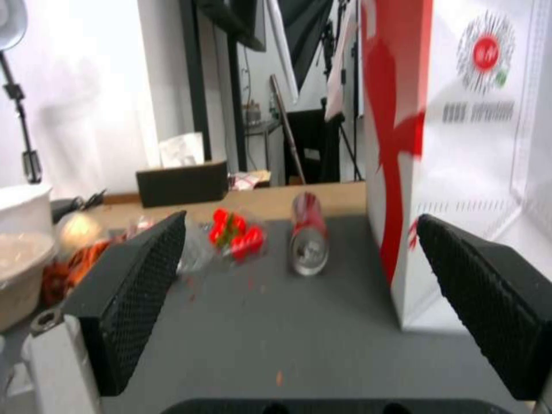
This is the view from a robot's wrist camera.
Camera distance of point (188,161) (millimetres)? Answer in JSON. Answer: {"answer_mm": 774}
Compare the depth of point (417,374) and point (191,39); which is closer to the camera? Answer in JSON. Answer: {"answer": "point (417,374)"}
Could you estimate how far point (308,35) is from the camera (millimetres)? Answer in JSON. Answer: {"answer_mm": 1372}
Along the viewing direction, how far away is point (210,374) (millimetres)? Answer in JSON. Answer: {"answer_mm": 259}
